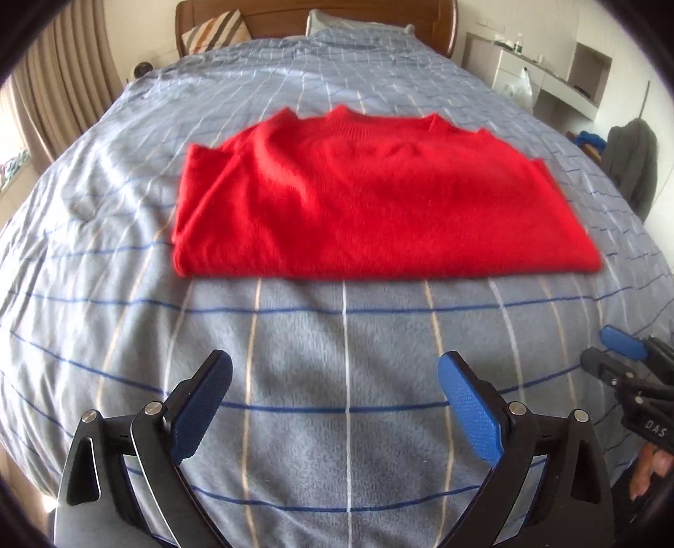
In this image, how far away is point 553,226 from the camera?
174mm

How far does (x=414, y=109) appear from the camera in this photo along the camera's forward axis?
1.083 ft

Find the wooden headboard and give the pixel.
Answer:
(281, 20)

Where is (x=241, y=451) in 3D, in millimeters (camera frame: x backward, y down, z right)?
(-98, 81, -44)

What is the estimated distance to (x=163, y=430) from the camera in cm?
5.6

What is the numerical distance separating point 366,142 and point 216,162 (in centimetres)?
14.0

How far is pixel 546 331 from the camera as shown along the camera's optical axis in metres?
0.13

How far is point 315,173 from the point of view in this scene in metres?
0.17

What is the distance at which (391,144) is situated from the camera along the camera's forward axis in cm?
21.0

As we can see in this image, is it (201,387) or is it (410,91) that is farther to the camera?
(410,91)

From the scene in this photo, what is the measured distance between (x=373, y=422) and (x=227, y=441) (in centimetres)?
7.1

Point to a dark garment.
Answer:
(632,165)

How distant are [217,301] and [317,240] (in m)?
0.07

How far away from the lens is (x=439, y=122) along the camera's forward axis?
0.925 ft

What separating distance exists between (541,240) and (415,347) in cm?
14.8

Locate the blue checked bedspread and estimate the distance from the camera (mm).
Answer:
(337,358), 126 mm

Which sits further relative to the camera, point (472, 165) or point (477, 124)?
point (477, 124)

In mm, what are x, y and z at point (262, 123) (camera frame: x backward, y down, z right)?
(-238, -170, -78)

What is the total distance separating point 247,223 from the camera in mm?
151

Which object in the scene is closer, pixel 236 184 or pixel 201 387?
pixel 201 387
